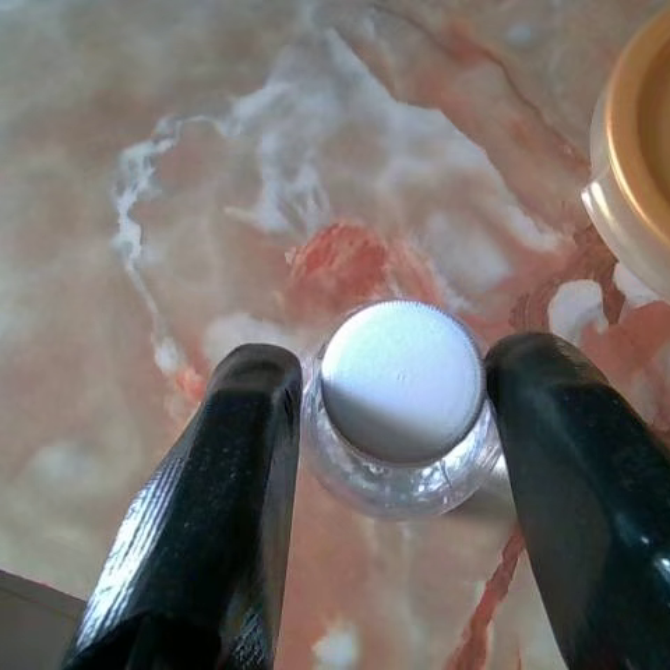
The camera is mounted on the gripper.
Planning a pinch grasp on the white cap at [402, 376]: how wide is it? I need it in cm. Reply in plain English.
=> Best guess: 3 centimeters.
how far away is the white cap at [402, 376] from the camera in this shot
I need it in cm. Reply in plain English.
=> Approximately 10 centimeters.
